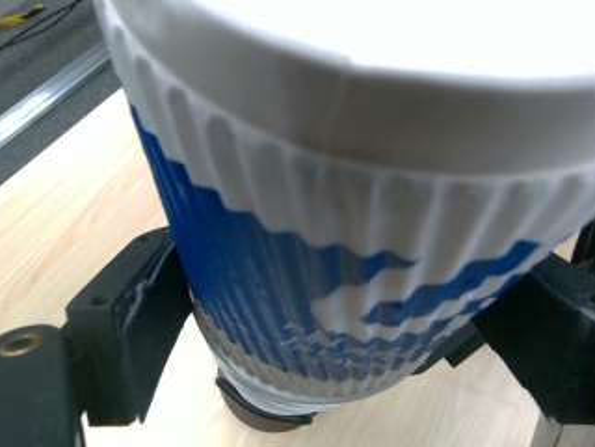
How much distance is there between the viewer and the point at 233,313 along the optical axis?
0.069 m

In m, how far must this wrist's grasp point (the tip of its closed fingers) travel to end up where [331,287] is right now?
0.060

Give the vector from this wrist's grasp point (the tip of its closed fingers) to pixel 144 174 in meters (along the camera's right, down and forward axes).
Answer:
(-0.185, -0.065, 0.349)

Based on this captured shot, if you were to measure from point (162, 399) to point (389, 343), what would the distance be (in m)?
0.357

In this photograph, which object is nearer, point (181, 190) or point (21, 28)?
point (181, 190)

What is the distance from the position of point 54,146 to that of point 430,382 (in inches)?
19.26

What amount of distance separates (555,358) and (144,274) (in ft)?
0.255

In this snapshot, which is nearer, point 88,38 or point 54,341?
point 54,341

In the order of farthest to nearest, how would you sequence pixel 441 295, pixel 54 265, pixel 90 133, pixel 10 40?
pixel 10 40
pixel 90 133
pixel 54 265
pixel 441 295

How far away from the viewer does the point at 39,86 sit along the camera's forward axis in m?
1.299

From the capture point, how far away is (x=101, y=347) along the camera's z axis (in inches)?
2.59

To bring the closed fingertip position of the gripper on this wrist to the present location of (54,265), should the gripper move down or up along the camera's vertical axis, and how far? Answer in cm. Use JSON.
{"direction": "down", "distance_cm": 3.5}

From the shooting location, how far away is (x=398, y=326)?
62 millimetres

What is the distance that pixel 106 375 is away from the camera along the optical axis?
6.7 cm

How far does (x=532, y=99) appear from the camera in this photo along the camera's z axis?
34 millimetres

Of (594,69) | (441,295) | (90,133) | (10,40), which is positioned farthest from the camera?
(10,40)

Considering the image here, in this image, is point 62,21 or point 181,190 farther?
point 62,21

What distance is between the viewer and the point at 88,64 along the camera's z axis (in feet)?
4.468

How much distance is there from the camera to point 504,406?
0.393m

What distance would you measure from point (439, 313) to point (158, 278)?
5.3 centimetres

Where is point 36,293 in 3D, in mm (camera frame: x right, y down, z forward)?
(-260, 69, 393)

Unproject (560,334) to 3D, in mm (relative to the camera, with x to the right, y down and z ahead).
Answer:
(47, 20, 72)

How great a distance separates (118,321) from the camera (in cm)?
6.7

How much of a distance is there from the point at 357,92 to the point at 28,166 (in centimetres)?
52.4

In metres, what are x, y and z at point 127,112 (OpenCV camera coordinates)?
(-0.212, -0.138, 0.498)

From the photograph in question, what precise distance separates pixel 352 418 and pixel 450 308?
35.7 cm

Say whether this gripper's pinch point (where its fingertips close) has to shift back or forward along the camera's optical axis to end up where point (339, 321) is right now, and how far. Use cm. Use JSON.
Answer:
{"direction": "back", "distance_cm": 5.3}
